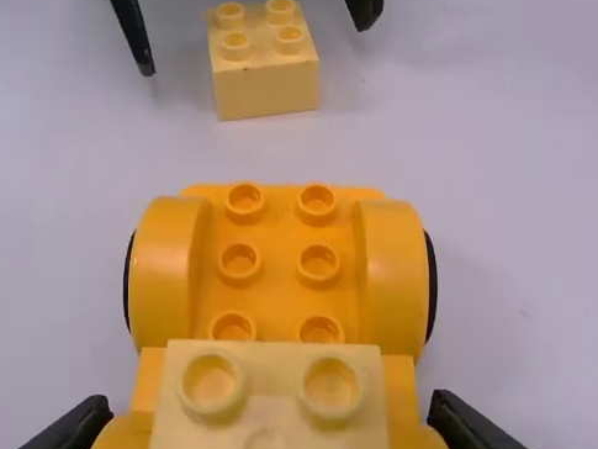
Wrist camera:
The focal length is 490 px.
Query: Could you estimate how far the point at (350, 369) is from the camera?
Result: ~6.8 cm
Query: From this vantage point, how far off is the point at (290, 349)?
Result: ~7.0 cm
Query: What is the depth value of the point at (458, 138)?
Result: ~15.3 cm
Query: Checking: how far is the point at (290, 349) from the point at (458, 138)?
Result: ~10.7 cm
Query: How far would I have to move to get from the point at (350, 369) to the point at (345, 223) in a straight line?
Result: ~4.3 cm
